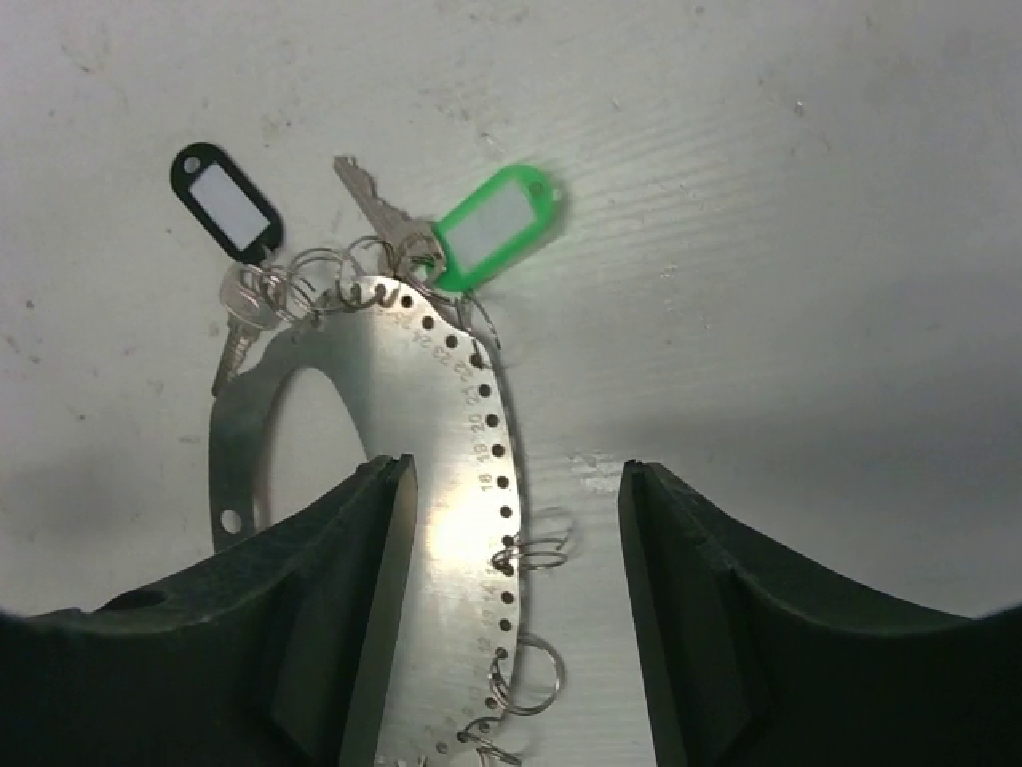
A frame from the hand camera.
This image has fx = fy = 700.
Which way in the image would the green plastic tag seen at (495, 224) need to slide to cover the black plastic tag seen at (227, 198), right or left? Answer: left
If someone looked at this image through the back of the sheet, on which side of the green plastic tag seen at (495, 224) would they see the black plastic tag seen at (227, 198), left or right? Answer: right
